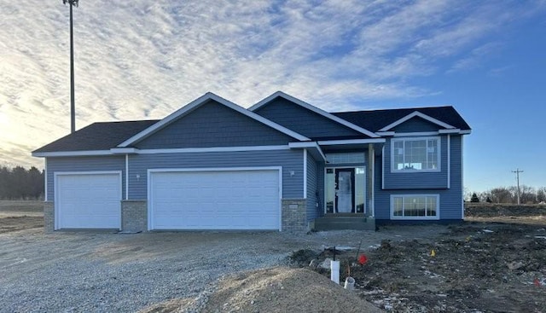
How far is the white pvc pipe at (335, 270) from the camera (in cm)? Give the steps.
Edge pixels: (335, 260), (334, 282)
True size ≈ 31.6 cm
Size in the image = √((335 − 334)² + (282 − 260)²) = 22 px
Focal length ≈ 400 px
Depth = focal length × true size / size in the image = 400 × 31.6 / 22 = 574.5 cm
